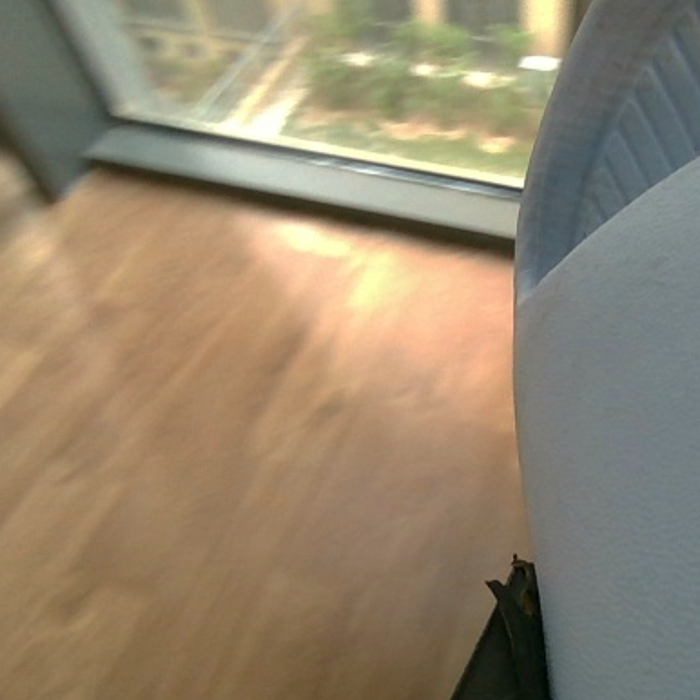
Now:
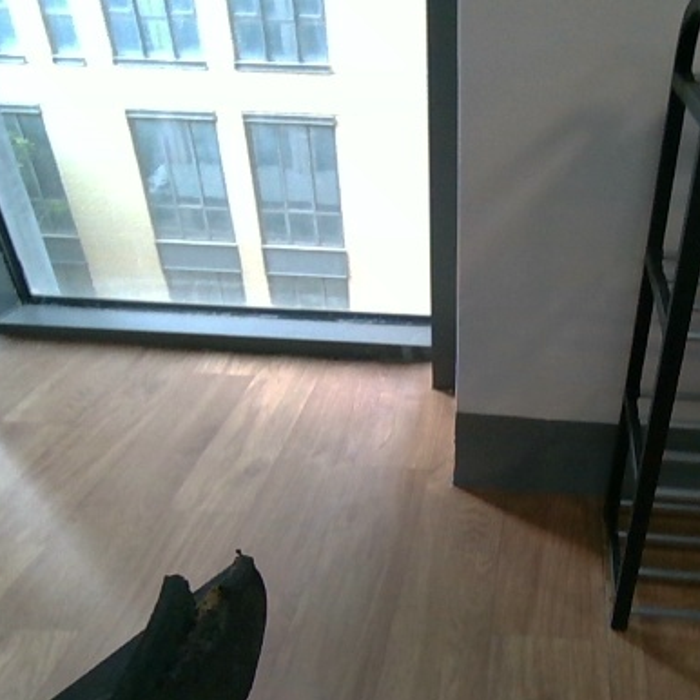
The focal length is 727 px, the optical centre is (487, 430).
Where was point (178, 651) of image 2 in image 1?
on the gripper
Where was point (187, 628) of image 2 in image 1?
on the gripper
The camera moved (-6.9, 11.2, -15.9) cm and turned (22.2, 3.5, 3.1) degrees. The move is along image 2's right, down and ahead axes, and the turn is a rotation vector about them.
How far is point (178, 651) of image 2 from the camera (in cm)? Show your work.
Same point in image 1: it moves with the camera, so can't triangulate
Depth by eye ≈ 7.8 cm
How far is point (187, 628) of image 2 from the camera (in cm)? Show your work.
Same point in image 1: it moves with the camera, so can't triangulate
Depth by eye ≈ 8.1 cm
